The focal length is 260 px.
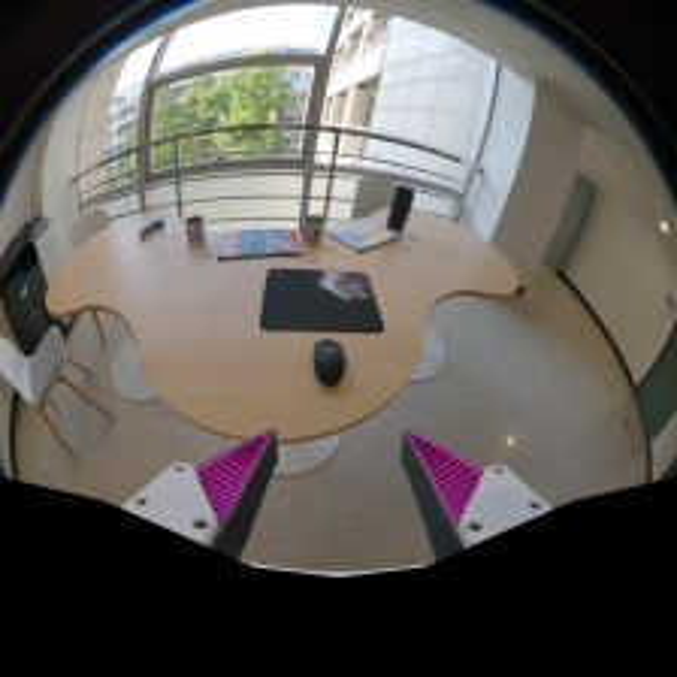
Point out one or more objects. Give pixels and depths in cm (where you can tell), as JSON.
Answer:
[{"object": "chair", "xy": [40, 370]}, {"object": "wooden bench", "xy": [213, 349], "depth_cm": 52.2}, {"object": "dark mouse", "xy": [327, 361], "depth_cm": 50.4}]

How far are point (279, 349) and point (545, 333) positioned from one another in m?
2.652

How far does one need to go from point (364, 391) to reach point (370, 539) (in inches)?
32.38

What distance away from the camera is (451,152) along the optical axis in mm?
1947

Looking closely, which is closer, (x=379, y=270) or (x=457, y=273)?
(x=379, y=270)

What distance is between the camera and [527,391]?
1506 millimetres

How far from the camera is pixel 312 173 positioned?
187.1 cm

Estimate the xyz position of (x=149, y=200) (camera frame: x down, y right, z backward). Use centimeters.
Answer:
(-124.5, -172.6, -167.3)

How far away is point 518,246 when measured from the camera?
1.989 meters

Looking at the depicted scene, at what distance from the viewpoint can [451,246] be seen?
3.603 feet

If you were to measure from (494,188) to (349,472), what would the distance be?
2432mm

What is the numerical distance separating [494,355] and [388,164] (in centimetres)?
177.6

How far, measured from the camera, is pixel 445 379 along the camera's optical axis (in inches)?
59.10

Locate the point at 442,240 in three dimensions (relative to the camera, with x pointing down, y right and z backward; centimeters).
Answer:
(-46.3, 49.4, -113.2)

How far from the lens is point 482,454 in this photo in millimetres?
1171

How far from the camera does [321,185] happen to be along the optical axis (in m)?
1.974

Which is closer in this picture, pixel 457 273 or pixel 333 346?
pixel 333 346

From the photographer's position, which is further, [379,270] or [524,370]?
[524,370]
